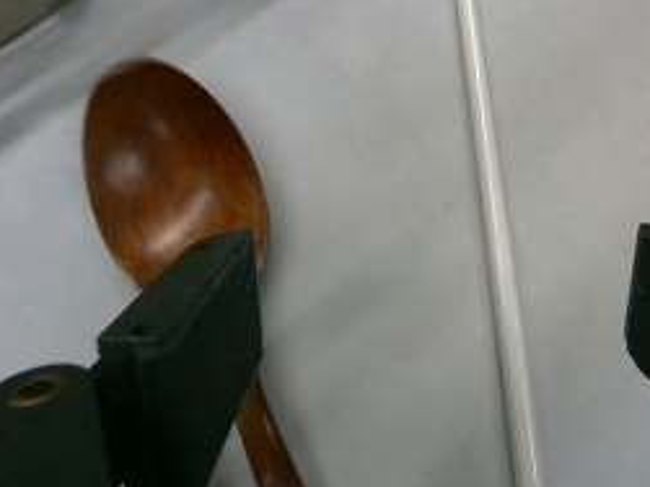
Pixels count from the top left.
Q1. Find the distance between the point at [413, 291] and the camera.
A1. roughly 155 millimeters

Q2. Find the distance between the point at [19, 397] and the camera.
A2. roughly 67 millimeters

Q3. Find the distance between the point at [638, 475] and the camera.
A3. roughly 148 millimeters

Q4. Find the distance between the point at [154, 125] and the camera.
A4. roughly 145 millimeters

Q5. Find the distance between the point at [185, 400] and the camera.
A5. roughly 74 millimeters

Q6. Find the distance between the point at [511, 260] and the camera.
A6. roughly 154 millimeters

